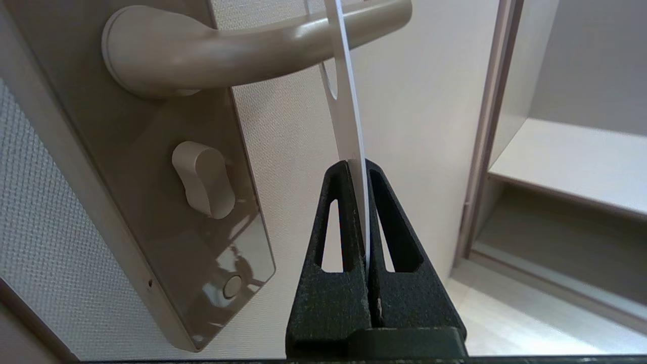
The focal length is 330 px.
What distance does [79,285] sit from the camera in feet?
0.519

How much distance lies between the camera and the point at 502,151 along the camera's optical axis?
3.570ft

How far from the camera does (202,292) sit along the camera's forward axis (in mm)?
195

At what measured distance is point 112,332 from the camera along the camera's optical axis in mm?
179

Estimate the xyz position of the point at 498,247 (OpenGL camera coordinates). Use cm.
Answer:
(63.3, -24.0, -121.7)

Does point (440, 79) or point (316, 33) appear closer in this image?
point (316, 33)

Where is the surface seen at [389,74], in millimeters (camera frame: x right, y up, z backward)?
(73, 125, -382)

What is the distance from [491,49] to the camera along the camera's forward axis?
31.22 inches

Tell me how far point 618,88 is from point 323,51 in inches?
54.61

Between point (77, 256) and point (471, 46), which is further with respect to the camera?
point (471, 46)

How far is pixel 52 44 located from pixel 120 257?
0.100 metres

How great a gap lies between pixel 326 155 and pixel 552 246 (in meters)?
1.260

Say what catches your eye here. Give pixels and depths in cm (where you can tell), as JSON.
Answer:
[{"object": "sign", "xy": [349, 116]}, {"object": "handle", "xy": [242, 48], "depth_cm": 11.4}, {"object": "brown backplate", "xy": [167, 192], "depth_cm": 16.0}]

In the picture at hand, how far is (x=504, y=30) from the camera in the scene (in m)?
0.776

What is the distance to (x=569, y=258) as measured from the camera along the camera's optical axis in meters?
1.179

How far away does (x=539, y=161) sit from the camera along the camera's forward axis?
104.8 cm

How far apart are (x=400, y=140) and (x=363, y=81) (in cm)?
14.7

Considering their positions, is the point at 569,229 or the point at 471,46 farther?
the point at 569,229
